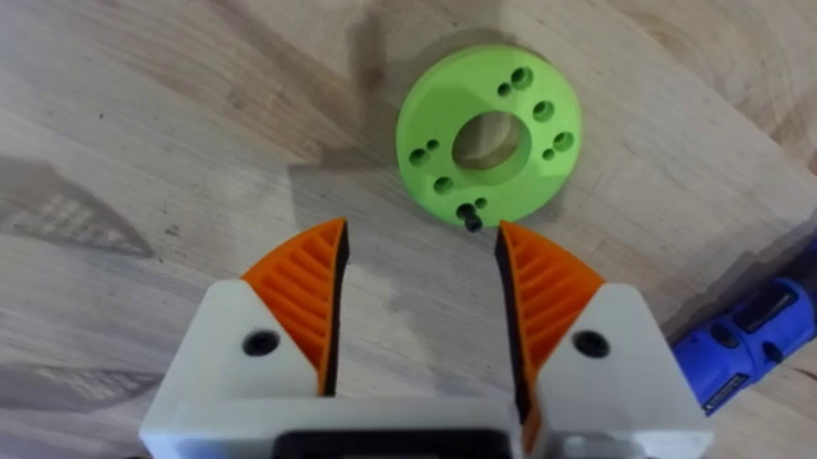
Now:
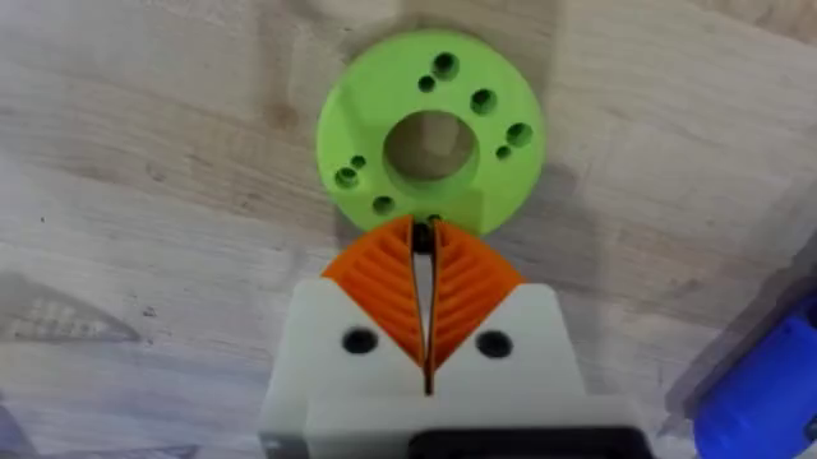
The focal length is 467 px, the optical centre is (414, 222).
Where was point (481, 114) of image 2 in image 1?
[538, 121]
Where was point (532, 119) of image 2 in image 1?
[576, 132]
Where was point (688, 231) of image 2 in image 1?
[647, 251]
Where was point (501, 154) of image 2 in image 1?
[545, 155]
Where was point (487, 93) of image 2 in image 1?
[544, 105]
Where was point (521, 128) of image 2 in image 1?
[564, 136]
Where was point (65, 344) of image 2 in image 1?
[68, 247]
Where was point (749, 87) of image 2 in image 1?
[718, 151]
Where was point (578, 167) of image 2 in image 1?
[588, 182]
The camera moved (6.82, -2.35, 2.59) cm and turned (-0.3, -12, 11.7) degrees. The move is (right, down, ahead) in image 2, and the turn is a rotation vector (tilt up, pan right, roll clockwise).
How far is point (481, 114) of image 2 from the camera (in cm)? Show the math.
In image 1: (538, 121)
Lens distortion: small
With the camera's turn undone = (538, 121) rotated by (0.3, 12, -11.7) degrees = (624, 75)
Disparity in x = 624 - 481 = 143 px
Pixels from centre = 624 - 414 = 210 px
Depth = (focal length · move right - pixels from centre · move ahead) / disparity = (467 · 6.82 - 210 · 2.59) / 143 = (3184.94 - 543.9) / 143 = 2641.04 / 143 = 18.5 cm
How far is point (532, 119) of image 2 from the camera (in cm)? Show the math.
In image 1: (576, 132)
Lens distortion: small
With the camera's turn undone = (576, 132) rotated by (0.3, 12, -11.7) degrees = (670, 76)
Disparity in x = 670 - 532 = 138 px
Pixels from centre = 670 - 414 = 256 px
Depth = (focal length · move right - pixels from centre · move ahead) / disparity = (467 · 6.82 - 256 · 2.59) / 138 = (3184.94 - 663.04) / 138 = 2521.9 / 138 = 18.3 cm
